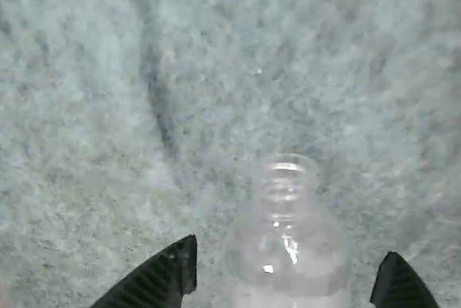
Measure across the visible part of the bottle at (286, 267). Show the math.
Real size: about 4.8 cm
Endpoints: (226, 267), (349, 267)
Size in the image = 349 - 226 = 123 px
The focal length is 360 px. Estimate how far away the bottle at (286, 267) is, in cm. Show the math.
Distance = focal length * real size / size in the image = 360 * 4.8 / 123 = 14.0 cm
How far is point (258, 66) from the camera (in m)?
0.110
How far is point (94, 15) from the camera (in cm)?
10.9
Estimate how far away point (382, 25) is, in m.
0.099
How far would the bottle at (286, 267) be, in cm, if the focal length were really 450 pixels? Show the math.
Distance = focal length * real size / size in the image = 450 * 4.8 / 123 = 17.6 cm
